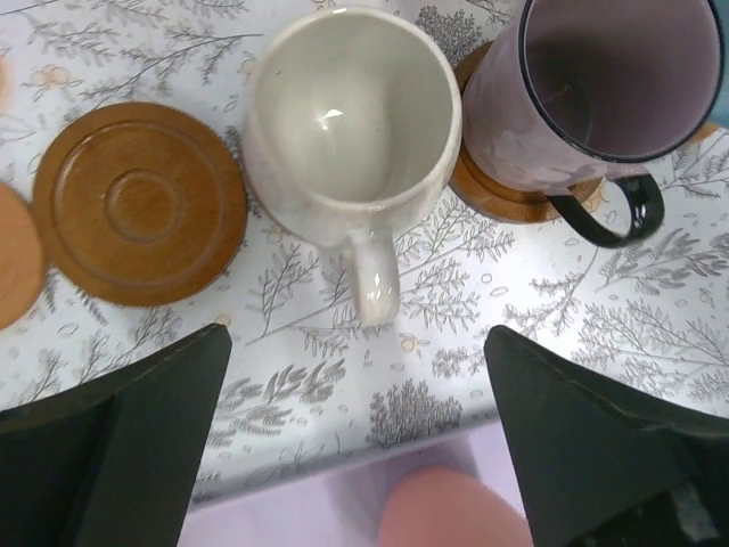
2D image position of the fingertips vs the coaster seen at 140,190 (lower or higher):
Lower
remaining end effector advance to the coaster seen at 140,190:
0.108 meters
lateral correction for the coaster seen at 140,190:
Left
